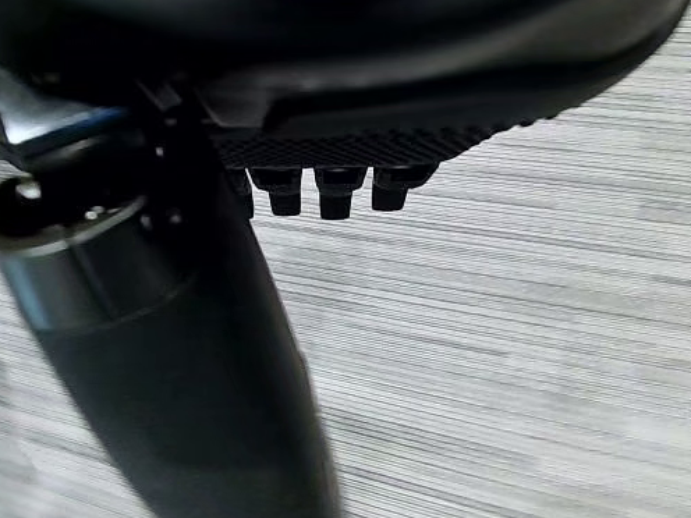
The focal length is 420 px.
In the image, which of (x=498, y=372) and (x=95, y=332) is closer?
(x=95, y=332)

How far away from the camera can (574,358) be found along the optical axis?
59.0cm

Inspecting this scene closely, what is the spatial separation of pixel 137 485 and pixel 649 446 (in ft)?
2.182

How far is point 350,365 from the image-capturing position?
604mm

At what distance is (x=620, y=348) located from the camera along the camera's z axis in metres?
0.592

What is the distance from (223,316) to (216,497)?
1.19 inches

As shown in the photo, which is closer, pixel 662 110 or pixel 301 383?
pixel 301 383

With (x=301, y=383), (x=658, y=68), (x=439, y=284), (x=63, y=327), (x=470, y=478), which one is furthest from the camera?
(x=658, y=68)

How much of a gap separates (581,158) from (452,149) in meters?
0.718

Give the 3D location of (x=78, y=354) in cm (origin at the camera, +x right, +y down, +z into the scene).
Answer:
(-3.1, 1.1, 4.5)

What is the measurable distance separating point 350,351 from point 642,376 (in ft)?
1.252

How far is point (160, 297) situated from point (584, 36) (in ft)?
0.189

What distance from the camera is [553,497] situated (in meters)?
0.529

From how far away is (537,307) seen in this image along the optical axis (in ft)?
2.029

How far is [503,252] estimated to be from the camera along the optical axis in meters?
0.651

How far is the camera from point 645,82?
0.738 metres

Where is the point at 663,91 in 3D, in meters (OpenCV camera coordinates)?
(0.495, -0.260, 0.730)

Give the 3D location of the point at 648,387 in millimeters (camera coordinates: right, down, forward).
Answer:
(390, 168, 568)

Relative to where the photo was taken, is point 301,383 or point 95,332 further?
point 301,383

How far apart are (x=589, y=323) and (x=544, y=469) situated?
20.7 cm

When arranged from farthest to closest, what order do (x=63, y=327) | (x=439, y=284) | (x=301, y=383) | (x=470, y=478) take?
(x=439, y=284), (x=470, y=478), (x=301, y=383), (x=63, y=327)

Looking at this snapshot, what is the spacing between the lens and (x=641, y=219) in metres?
0.656

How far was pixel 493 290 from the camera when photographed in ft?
2.070
